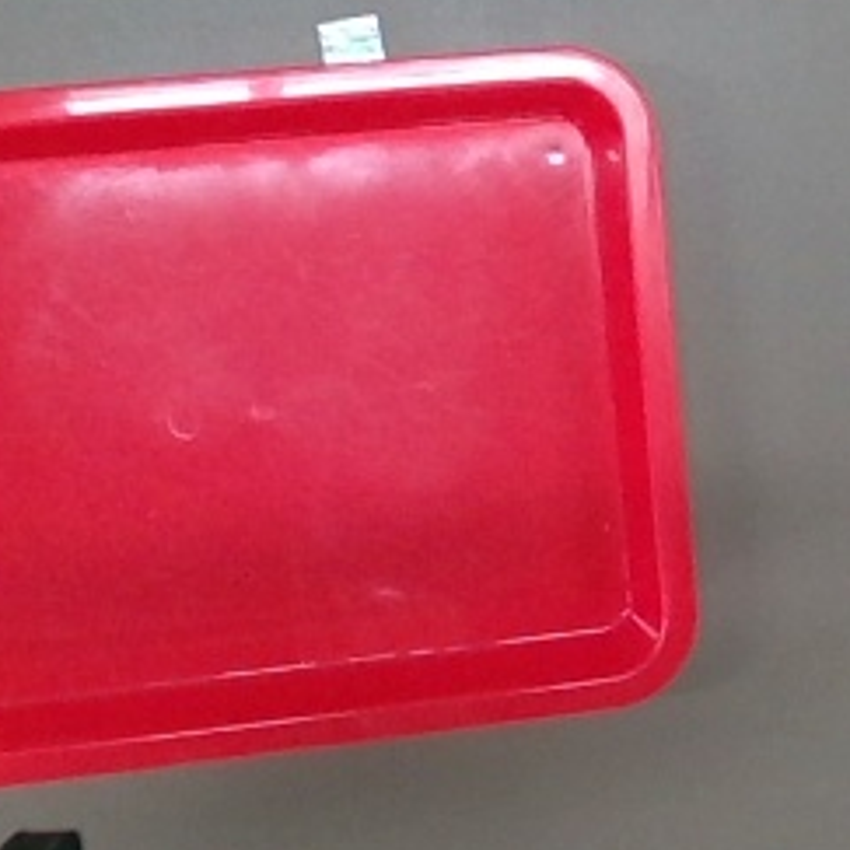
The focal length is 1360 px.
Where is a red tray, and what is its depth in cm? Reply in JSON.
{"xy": [232, 411], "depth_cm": 56.2}
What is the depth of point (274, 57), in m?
0.558
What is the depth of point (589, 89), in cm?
53.9
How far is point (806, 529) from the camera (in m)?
0.599
